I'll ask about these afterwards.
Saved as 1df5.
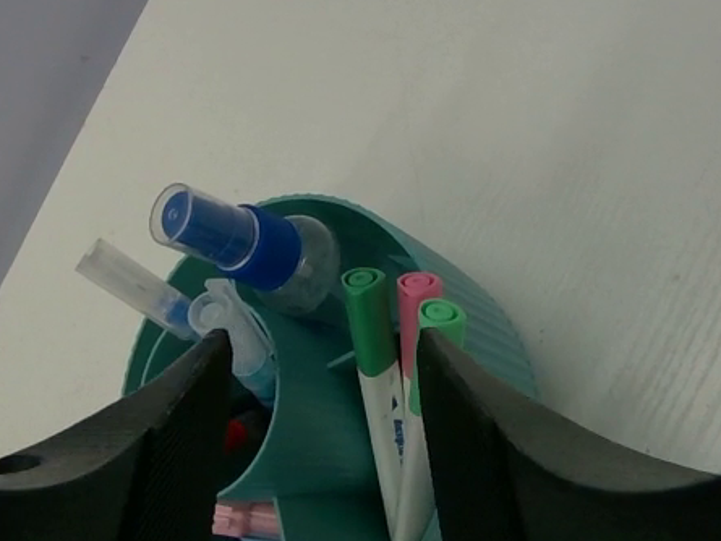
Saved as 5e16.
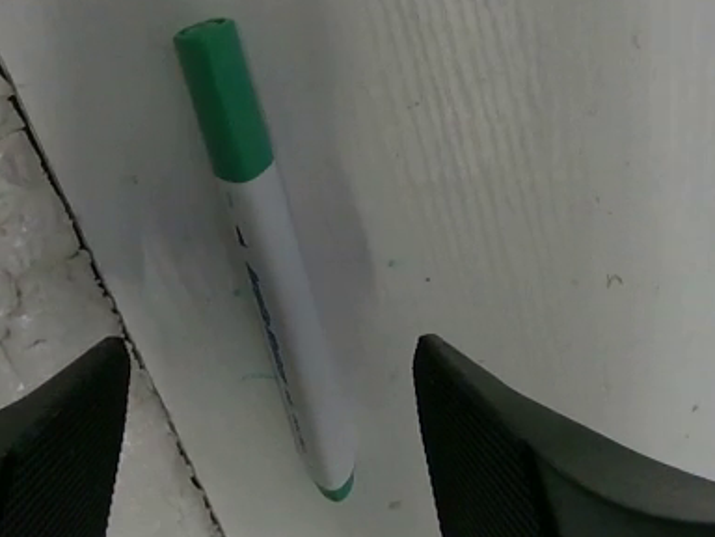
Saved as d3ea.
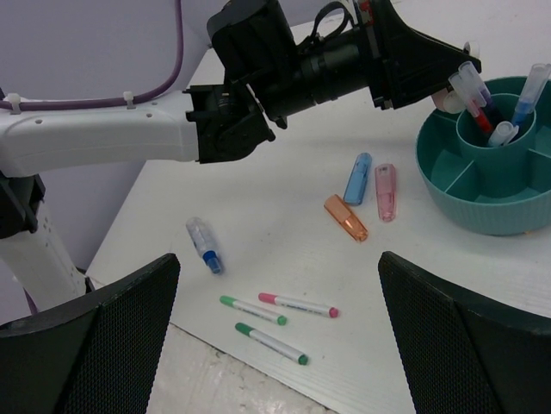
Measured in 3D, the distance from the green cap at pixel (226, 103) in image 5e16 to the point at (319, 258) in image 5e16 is 4 cm.
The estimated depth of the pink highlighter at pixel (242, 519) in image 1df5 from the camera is 22 cm.
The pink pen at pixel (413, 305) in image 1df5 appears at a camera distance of 17 cm.
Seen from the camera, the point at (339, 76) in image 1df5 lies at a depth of 37 cm.
